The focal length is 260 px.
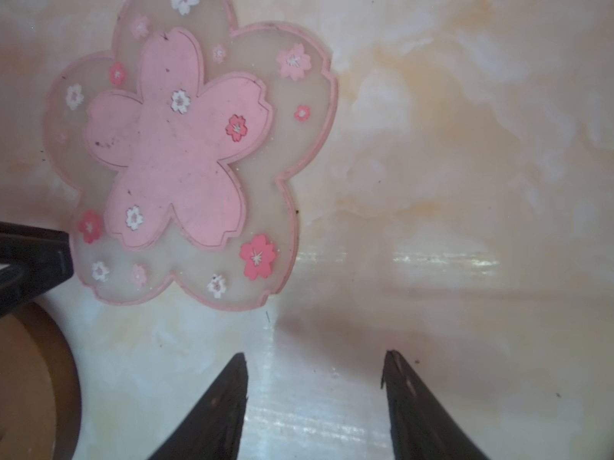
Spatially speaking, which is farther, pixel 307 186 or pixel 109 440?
pixel 109 440

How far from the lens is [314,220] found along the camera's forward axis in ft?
0.363

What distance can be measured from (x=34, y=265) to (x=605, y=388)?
216 millimetres

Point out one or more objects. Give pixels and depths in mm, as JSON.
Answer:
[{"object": "table", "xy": [502, 159], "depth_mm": 94}]

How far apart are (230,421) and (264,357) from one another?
0.117 feet

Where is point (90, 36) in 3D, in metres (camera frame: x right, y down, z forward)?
(-0.113, -0.095, 0.135)

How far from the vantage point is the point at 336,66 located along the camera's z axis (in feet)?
0.352

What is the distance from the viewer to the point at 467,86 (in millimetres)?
96

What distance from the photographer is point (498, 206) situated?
0.095 metres

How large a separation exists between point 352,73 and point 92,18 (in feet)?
0.464

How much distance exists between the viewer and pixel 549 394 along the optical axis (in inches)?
3.63

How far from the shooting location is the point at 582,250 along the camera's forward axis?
0.089 m

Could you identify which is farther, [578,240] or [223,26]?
[223,26]

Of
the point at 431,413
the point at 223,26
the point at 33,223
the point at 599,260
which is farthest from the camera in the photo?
the point at 33,223

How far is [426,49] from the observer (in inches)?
3.90

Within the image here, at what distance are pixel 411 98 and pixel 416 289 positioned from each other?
0.072 meters

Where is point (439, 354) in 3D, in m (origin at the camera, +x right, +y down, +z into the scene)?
(0.051, 0.045, 0.100)

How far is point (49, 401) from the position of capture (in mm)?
131
